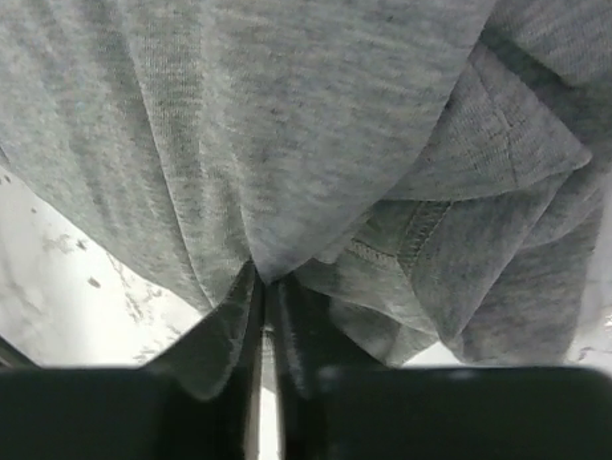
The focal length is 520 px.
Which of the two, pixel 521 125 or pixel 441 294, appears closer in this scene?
pixel 521 125

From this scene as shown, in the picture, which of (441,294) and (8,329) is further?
(8,329)

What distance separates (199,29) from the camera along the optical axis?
0.12 metres

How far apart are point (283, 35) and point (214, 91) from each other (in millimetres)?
22

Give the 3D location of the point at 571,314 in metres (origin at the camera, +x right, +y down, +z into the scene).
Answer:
(0.076, 0.024, 0.155)

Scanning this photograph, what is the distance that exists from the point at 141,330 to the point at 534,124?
250 mm

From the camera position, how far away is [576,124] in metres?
0.12

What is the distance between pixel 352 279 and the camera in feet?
0.49

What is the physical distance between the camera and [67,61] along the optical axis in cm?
16.3

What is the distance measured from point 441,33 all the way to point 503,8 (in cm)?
2.4

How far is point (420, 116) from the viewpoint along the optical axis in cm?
10.8

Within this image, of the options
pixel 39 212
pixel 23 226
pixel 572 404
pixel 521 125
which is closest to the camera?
pixel 572 404

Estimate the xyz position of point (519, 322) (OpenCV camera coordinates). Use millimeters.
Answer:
(62, 27, 157)

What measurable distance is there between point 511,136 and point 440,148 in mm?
15

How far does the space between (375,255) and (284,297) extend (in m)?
0.04

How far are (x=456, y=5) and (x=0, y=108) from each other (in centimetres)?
18.8

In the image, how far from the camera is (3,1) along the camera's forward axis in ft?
0.55

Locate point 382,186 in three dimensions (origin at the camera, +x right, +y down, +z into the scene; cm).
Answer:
(1.7, -1.0, 11.7)

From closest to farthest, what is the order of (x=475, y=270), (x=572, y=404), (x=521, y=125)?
(x=572, y=404) → (x=521, y=125) → (x=475, y=270)

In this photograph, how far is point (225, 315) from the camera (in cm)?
10.2

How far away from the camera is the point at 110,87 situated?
0.15 m

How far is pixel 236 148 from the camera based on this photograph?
11.5 cm

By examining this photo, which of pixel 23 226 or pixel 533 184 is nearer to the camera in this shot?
pixel 533 184
